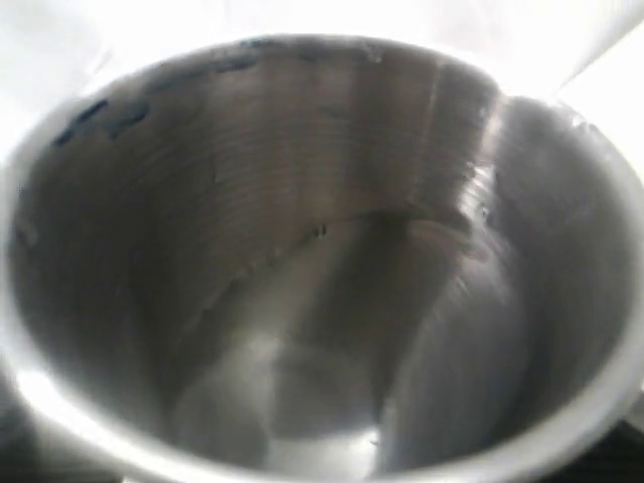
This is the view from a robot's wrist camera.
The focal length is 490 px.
Input: Which one is more in the foreground, the surface at (629, 114) or the surface at (68, 50)?
Options: the surface at (629, 114) | the surface at (68, 50)
Output: the surface at (68, 50)
Input: How far off is the surface at (637, 105) from whoever took this picture?
Options: 5 in | 10 in | 31 in | 17 in
Output: 17 in
Input: Figure out the depth difference between the surface at (582, 67) and the closer surface at (68, 51)
Options: 7 in | 10 in | 15 in | 20 in
Output: 7 in
Input: Camera-to-surface at (568, 23) range?
Options: 29 in | 20 in
Output: 20 in
